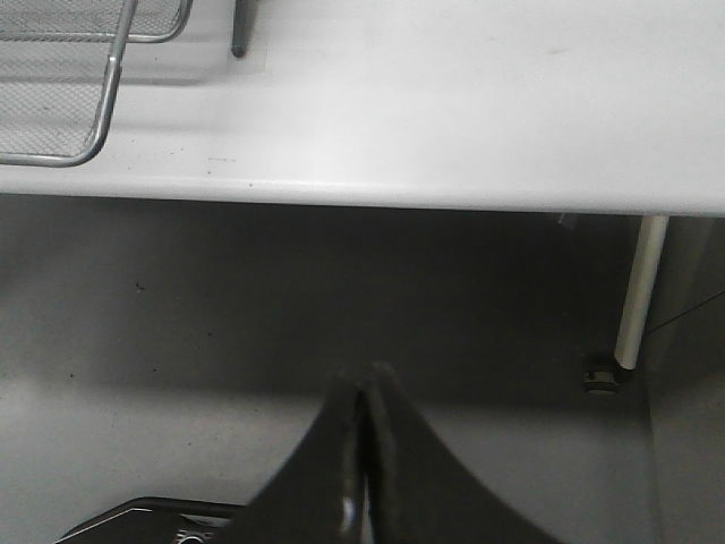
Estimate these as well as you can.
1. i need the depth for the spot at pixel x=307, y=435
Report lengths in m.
0.085 metres
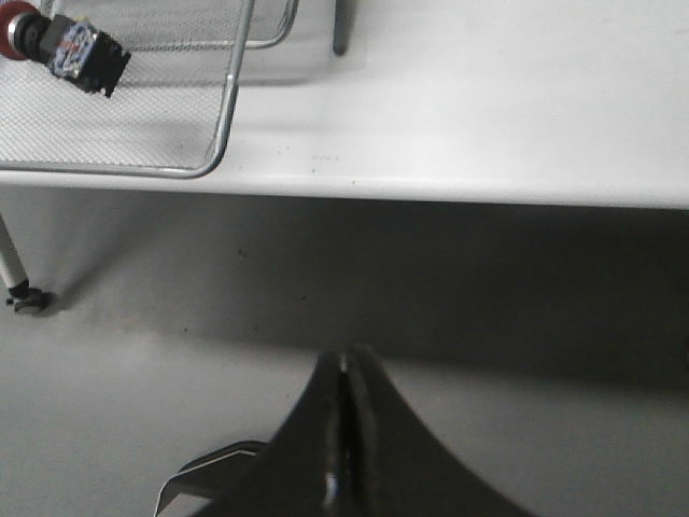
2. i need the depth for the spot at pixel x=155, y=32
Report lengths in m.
0.458 metres
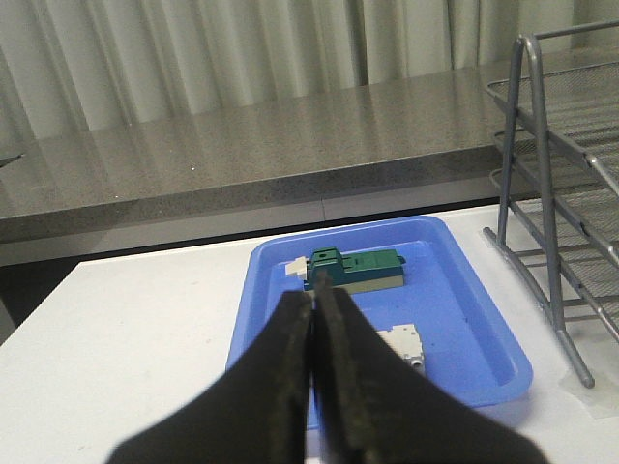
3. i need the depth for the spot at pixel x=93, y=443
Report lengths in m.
0.433 metres
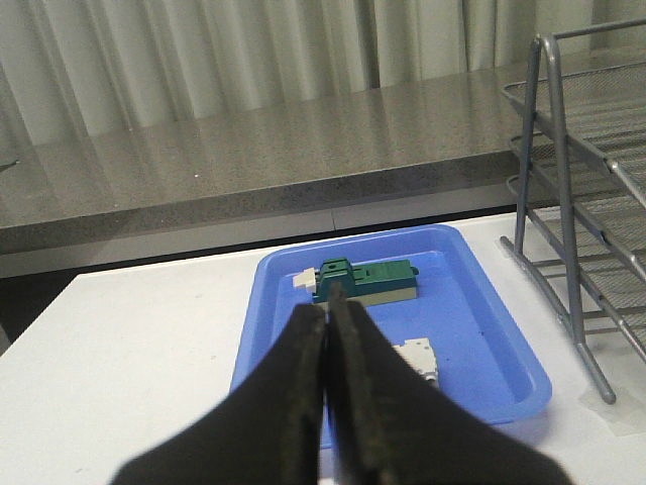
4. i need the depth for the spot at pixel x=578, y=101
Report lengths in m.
0.577 metres
